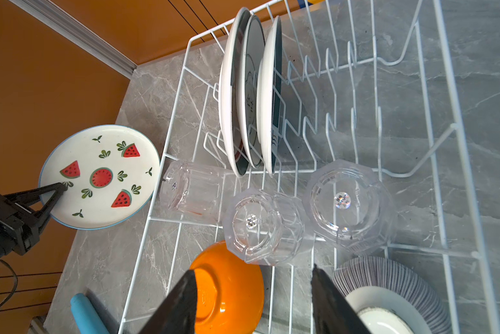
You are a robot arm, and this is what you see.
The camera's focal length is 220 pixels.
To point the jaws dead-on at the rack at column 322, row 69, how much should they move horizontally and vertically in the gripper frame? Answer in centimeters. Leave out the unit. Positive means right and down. 11.9, -4.5
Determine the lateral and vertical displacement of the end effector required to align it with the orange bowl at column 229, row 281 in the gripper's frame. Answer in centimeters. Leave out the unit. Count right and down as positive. -2.5, 14.6
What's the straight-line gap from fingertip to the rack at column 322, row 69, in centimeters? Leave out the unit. 34.6
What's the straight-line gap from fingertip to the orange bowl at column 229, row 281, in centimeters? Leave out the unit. 18.0
